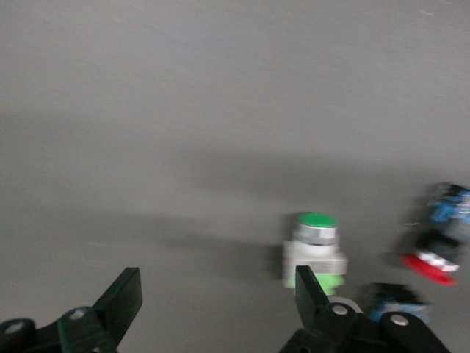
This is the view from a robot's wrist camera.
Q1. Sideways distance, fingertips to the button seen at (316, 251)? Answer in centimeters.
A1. For the button seen at (316, 251): 7.2 cm right.

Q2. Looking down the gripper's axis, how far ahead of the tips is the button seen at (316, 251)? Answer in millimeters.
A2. Roughly 60 mm.

